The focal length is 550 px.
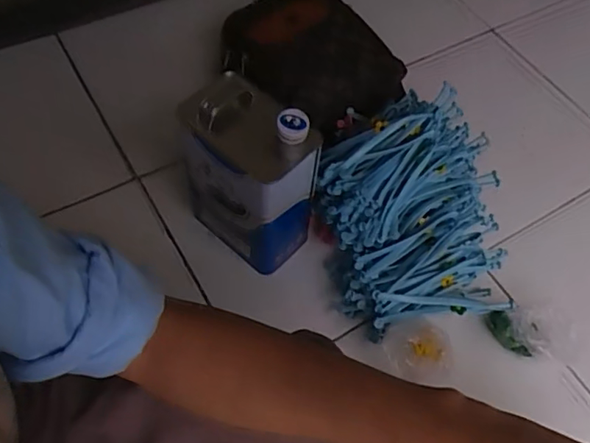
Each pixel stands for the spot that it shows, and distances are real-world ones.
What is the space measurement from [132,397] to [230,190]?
1.099 ft

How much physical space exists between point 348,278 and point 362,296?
0.116 feet

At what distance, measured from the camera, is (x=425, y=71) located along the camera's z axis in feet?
3.481

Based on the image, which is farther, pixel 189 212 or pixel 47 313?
pixel 189 212

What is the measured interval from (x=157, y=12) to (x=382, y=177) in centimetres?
59.5

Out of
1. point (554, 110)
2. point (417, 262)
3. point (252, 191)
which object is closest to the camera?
point (252, 191)

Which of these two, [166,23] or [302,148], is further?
[166,23]

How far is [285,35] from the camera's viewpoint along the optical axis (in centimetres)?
83.9

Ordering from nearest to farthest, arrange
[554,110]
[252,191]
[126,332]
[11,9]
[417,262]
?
[126,332] < [252,191] < [417,262] < [11,9] < [554,110]

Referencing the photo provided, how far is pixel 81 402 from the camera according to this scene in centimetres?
40.4

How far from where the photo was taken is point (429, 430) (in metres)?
0.284

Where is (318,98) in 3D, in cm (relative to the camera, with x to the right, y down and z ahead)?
(3.6, -19.2, 85.6)

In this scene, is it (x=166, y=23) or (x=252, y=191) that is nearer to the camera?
(x=252, y=191)

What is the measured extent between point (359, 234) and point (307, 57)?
293 millimetres

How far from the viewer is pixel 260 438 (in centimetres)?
34.6

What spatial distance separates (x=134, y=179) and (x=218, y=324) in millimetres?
590

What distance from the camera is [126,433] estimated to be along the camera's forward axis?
0.398 meters

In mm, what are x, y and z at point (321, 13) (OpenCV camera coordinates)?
(42, -325, 855)

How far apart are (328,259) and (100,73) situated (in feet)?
1.798

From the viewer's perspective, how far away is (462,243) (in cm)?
76.8

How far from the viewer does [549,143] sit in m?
1.010

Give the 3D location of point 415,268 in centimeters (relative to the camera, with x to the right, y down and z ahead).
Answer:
(16.6, 6.6, 75.5)

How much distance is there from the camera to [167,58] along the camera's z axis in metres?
1.045
